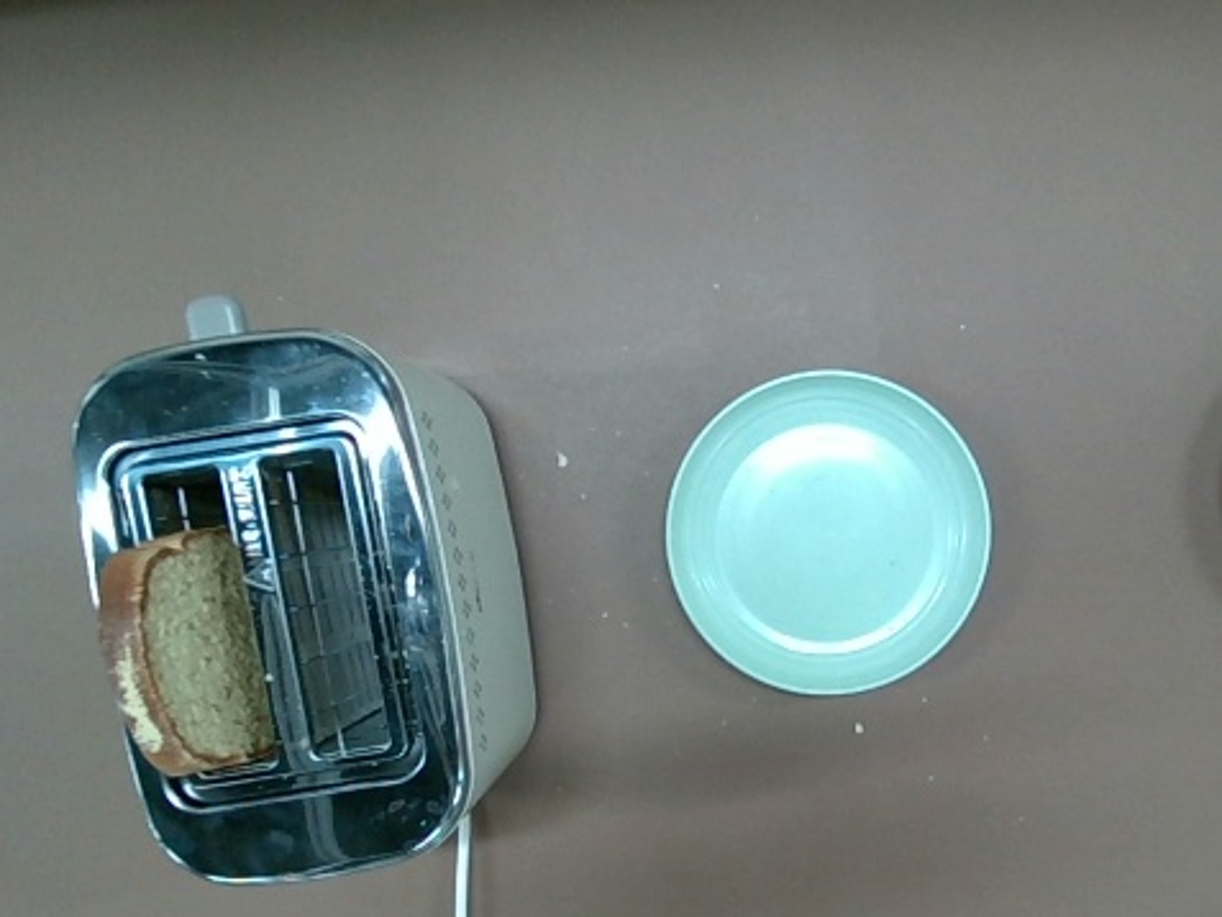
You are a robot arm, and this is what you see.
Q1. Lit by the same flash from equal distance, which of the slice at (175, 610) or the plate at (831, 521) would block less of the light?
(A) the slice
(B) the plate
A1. A

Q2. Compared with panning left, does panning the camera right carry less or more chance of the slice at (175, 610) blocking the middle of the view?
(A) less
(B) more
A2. A

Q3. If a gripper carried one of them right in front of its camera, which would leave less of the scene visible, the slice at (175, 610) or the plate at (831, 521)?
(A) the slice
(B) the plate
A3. B

